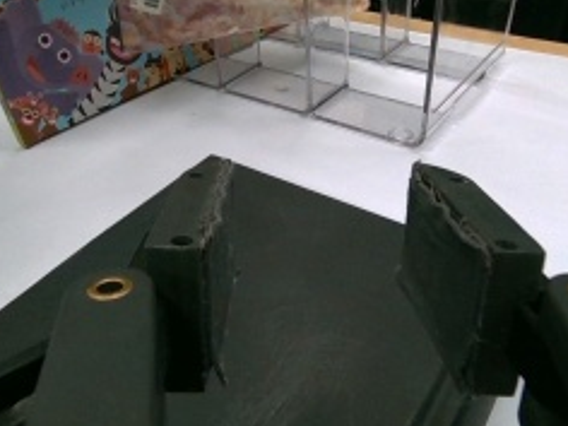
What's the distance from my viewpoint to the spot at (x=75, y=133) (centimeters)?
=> ~35.1 cm
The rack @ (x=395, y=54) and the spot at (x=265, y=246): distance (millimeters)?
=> ~270 mm
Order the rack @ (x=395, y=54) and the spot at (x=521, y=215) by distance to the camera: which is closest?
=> the spot at (x=521, y=215)
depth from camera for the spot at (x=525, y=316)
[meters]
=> ~0.074 m
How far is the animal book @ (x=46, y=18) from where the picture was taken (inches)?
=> ~12.5 in
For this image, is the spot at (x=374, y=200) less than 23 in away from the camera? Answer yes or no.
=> yes
